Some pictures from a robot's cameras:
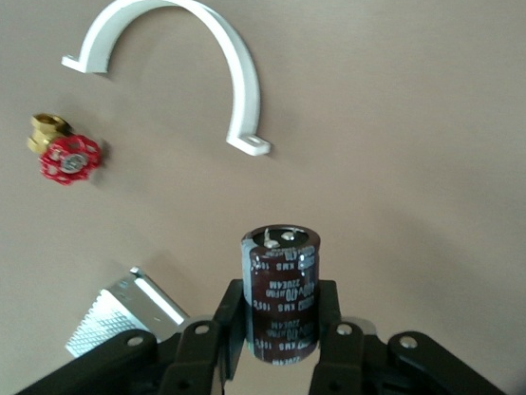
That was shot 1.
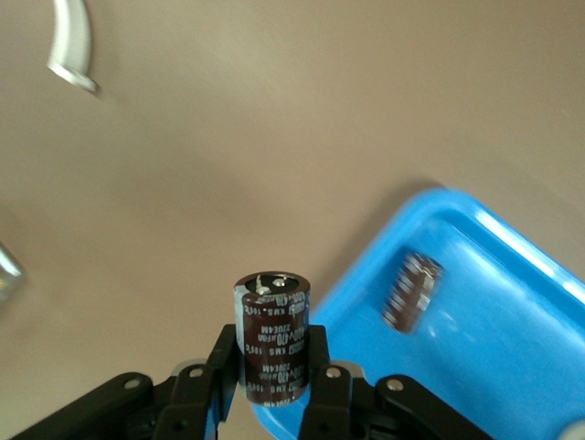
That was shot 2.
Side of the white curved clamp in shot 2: left.
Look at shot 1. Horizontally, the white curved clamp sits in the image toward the left.
